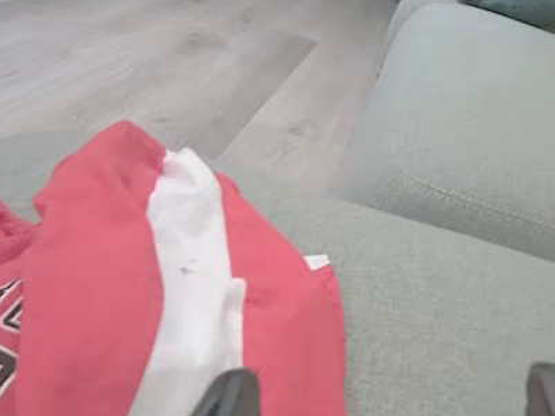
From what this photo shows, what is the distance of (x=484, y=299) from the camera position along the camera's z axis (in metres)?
0.360

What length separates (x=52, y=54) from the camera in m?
1.676

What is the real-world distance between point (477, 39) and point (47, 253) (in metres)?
1.037

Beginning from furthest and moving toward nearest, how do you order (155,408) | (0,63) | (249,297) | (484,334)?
(0,63), (484,334), (249,297), (155,408)

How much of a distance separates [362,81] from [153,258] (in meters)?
1.962

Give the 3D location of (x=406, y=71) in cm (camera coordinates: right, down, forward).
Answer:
(18.0, -18.7, 96.9)

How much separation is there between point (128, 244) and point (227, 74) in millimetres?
1667

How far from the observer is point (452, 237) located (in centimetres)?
44.7

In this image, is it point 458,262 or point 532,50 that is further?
point 532,50

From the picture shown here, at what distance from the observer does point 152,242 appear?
255 mm

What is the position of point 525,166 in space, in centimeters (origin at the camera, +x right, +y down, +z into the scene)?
(24.2, -4.3, 65.8)

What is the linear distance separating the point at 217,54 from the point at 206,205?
1754 mm

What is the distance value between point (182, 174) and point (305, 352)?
123mm

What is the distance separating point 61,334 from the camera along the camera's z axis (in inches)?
7.73

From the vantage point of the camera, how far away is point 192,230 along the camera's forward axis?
11.86 inches

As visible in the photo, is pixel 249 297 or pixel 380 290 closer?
pixel 249 297

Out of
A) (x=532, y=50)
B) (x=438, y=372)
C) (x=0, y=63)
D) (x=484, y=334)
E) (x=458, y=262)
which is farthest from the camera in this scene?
(x=0, y=63)

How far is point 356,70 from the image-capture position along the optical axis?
2.244 m

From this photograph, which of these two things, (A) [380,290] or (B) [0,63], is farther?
(B) [0,63]

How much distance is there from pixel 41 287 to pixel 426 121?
0.581 metres

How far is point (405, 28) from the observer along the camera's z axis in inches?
53.73

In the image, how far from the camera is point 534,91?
905 mm

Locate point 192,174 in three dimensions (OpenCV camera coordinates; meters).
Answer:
(-0.038, -0.014, 0.330)
